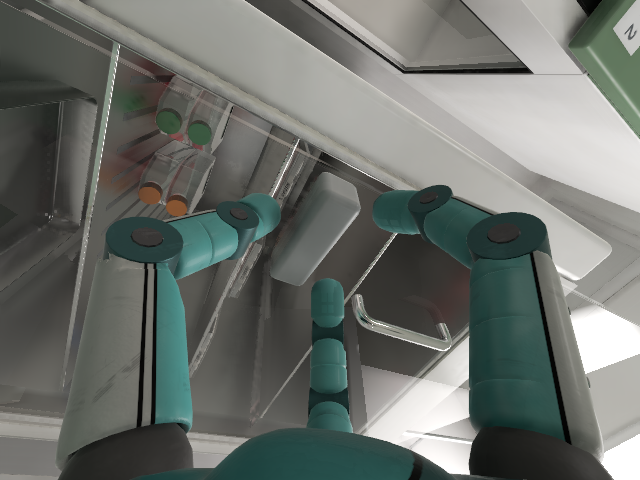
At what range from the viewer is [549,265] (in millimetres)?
63

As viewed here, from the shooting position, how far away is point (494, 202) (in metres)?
0.29

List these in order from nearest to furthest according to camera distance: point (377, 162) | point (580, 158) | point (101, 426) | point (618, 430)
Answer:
1. point (101, 426)
2. point (377, 162)
3. point (580, 158)
4. point (618, 430)

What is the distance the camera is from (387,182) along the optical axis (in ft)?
0.89

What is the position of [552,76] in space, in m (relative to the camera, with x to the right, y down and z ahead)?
(0.329, -0.232, 0.390)

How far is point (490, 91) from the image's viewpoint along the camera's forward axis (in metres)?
0.58

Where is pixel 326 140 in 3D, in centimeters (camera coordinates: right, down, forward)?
(0.6, -8.5, 23.5)

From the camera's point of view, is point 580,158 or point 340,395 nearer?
point 340,395

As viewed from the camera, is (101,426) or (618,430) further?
(618,430)

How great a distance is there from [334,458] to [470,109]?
0.97 metres

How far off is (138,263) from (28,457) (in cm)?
83.8

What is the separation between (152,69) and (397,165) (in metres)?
0.28

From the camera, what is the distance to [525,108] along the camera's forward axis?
1.825 feet

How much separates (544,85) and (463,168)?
1.020 feet

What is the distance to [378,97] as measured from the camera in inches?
8.98

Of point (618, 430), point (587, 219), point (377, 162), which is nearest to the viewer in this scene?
point (377, 162)

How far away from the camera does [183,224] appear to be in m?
0.09

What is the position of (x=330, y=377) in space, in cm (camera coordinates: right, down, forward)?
(0.5, 6.5, 13.0)

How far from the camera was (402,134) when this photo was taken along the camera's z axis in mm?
245

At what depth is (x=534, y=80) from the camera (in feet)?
1.41

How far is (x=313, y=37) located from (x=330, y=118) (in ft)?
3.07

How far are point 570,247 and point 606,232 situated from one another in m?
1.08

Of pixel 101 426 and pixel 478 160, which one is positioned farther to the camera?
pixel 478 160
